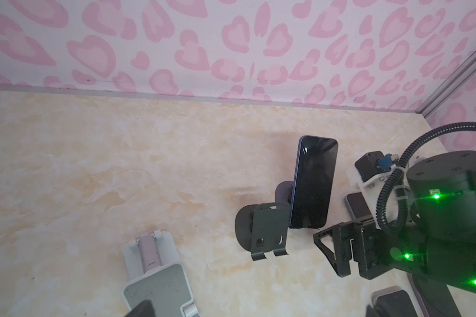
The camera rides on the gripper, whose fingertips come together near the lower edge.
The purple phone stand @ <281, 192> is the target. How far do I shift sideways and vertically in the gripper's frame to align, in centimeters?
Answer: 4.5 cm to the right, 11.2 cm down.
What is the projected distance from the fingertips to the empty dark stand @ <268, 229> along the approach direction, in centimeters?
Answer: 20.5 cm.
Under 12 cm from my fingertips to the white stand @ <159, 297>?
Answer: No.
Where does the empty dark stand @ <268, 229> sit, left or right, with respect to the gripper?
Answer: Right.
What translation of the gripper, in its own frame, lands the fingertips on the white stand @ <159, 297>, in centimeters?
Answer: 11.4 cm to the left, 13.0 cm down, 11.2 cm forward.
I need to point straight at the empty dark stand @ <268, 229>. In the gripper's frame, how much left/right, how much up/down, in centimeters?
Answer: 1.4 cm to the right, 11.1 cm down.
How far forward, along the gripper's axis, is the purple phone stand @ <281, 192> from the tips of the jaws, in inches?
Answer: 12.5 in.
